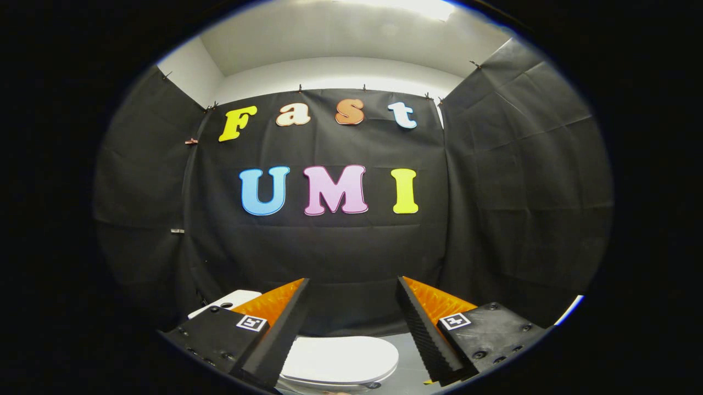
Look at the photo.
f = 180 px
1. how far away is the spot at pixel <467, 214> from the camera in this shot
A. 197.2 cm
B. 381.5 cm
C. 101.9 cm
C
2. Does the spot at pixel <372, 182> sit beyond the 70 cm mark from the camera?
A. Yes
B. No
A
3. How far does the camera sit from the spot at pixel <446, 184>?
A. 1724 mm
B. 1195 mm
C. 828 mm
B
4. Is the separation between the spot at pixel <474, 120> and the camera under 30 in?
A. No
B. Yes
A
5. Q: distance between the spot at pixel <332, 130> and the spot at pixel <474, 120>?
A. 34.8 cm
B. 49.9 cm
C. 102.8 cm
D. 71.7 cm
C
